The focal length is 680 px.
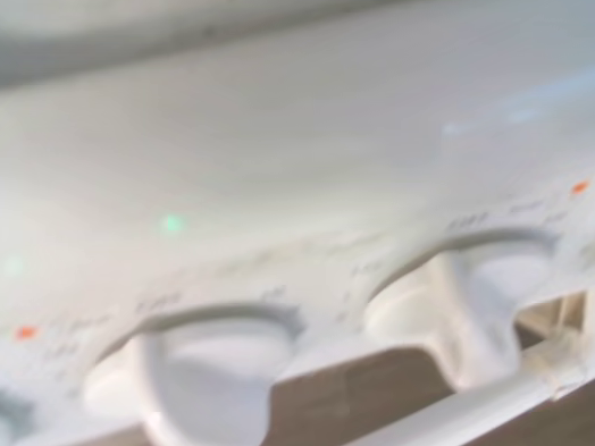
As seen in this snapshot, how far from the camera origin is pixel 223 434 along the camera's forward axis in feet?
0.52

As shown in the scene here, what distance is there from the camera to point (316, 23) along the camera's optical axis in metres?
0.12

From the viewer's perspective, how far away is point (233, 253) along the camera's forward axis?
0.14 metres

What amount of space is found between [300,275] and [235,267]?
0.057 feet

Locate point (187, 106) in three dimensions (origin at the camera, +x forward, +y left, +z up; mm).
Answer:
(117, 19, 20)

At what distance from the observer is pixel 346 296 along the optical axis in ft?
0.55

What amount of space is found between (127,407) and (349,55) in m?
0.10

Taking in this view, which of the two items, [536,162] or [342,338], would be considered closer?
[536,162]

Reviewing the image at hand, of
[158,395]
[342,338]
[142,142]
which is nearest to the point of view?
[142,142]

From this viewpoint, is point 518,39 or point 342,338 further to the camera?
point 342,338

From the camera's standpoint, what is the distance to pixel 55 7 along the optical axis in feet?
0.41

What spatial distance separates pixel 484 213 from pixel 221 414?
0.08 metres

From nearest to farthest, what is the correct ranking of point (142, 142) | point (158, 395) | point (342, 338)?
point (142, 142)
point (158, 395)
point (342, 338)

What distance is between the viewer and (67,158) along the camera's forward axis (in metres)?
0.11

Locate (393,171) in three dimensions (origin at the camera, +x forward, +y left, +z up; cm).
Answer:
(13.2, -1.9, 1.0)

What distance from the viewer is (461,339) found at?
17.2cm

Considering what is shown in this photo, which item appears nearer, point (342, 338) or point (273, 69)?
point (273, 69)

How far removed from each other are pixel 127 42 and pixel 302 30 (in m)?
0.03

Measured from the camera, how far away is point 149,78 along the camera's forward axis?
0.383 ft

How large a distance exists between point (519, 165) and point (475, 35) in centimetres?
3.2

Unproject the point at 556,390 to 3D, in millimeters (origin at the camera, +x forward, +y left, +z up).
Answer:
(262, -100, -65)

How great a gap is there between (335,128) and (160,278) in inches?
1.83

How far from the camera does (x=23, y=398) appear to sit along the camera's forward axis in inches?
6.40
